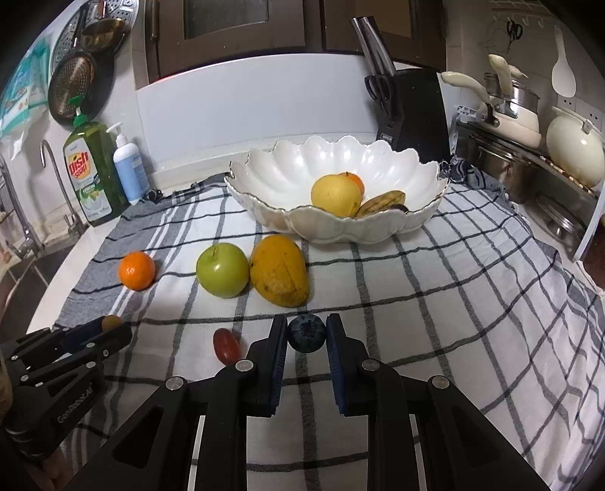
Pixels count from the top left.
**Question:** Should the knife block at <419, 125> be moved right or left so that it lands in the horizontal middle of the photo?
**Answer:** left

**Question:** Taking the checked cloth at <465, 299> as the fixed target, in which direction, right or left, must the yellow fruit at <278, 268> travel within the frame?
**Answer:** right

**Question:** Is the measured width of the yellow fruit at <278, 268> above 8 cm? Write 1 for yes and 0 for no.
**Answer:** 0

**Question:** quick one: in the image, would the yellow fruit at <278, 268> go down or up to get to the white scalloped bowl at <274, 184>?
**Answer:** up

